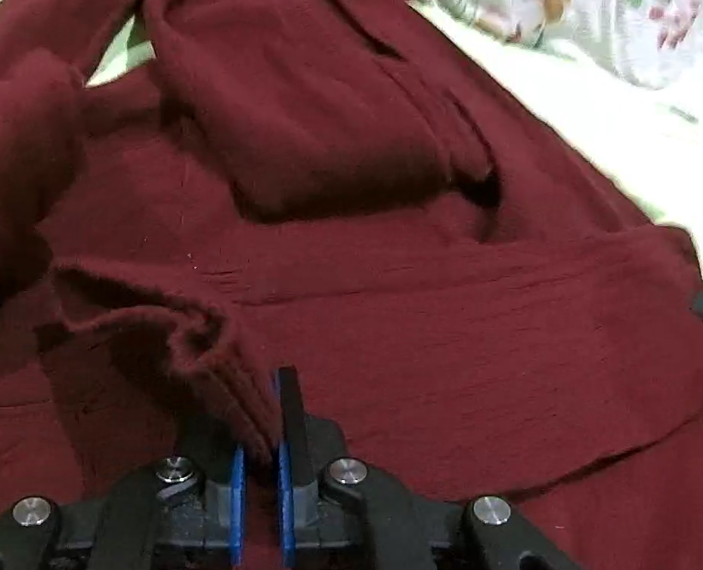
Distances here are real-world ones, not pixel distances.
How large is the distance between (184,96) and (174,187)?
0.140 feet

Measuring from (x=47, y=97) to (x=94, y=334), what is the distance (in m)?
0.086

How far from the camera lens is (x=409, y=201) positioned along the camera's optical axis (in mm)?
225

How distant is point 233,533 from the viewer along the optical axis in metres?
0.069

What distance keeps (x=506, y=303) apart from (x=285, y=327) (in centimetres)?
11.1

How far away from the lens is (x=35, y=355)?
0.420 ft

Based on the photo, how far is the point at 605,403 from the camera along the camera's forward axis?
0.219 metres

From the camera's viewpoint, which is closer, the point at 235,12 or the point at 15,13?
the point at 15,13

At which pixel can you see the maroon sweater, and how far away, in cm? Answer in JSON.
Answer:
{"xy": [268, 175], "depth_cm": 18.4}

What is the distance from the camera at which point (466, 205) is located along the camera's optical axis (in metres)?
0.240

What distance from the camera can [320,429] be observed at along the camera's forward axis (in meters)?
0.097

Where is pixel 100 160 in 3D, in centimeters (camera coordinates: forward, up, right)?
(16.3, 5.1, -10.0)

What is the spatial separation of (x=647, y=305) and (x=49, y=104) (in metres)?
0.339

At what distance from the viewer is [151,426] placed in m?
0.128

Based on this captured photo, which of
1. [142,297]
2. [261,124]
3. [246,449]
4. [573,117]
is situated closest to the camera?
[246,449]

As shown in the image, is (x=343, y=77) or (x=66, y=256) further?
(x=343, y=77)

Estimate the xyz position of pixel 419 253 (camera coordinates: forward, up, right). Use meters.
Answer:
(0.212, 0.014, 0.032)

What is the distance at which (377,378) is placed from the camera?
6.83 inches
